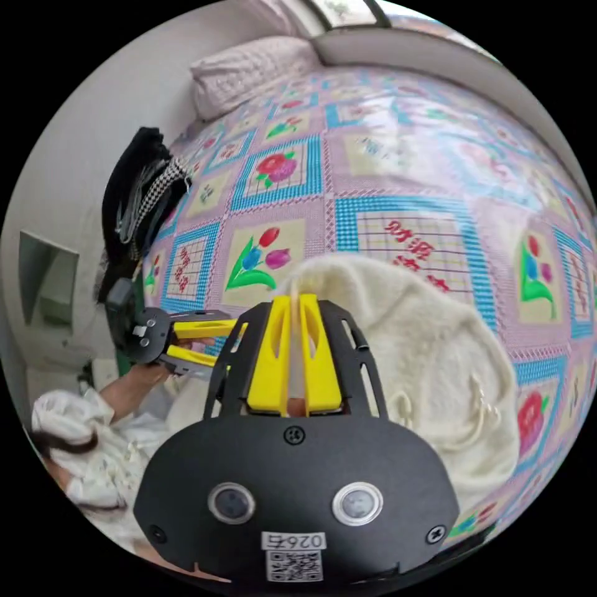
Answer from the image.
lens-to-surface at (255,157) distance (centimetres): 39
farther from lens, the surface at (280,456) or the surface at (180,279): surface at (180,279)
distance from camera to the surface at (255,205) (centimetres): 34
